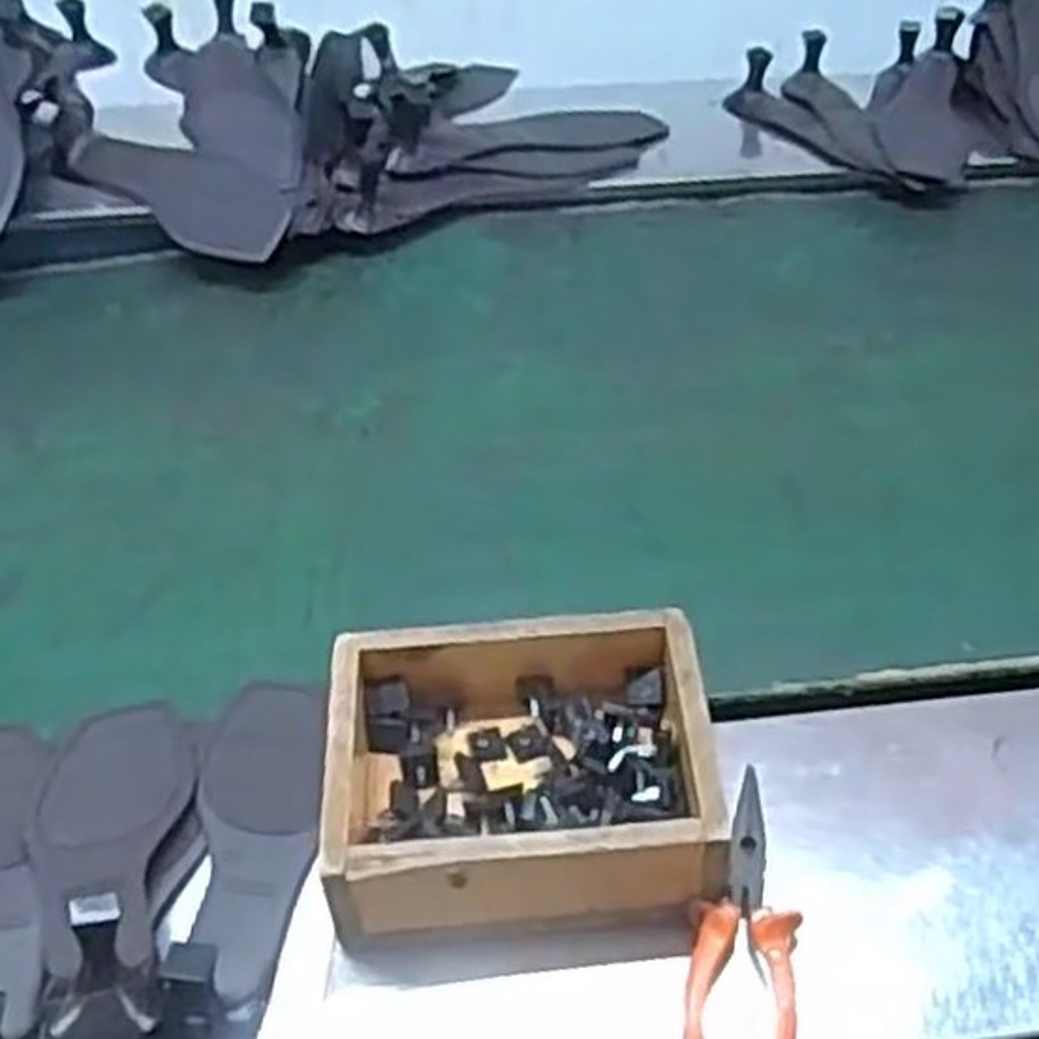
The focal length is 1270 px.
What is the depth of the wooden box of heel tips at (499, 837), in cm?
62.0
